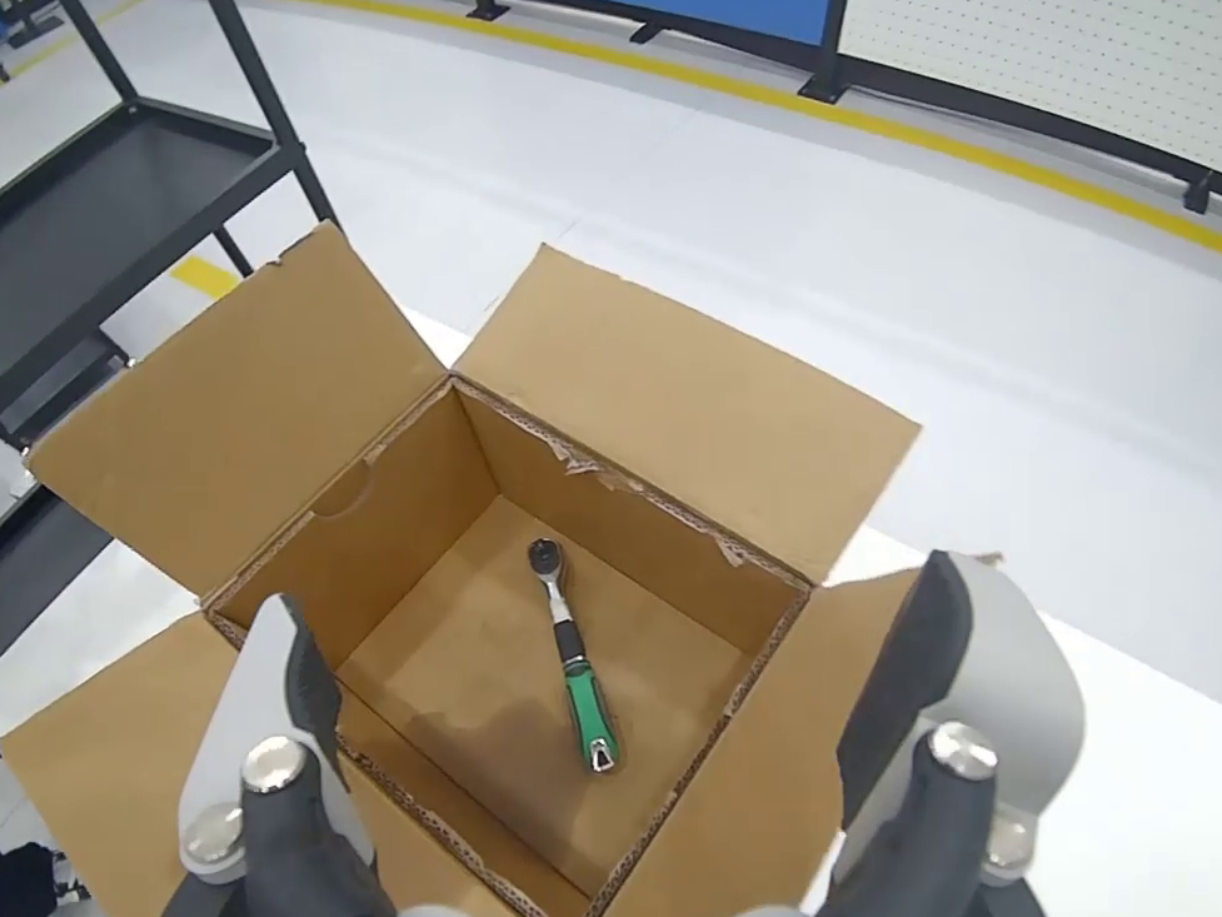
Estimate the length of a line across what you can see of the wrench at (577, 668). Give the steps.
Real size ≈ 19.5 cm
Edges: (540, 538), (607, 772)
Apparent size = sqrt((607 - 540)^2 + (772 - 538)^2) = 243 px
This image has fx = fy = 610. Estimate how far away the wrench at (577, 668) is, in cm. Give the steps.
Depth = focal length * real size / apparent size = 610 * 19.5 / 243 = 49.0 cm
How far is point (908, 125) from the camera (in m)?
1.927
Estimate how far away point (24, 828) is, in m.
0.999
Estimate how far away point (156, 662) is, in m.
0.334
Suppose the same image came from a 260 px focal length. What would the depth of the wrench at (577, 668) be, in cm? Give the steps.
Depth = focal length * real size / apparent size = 260 * 19.5 / 243 = 20.9 cm
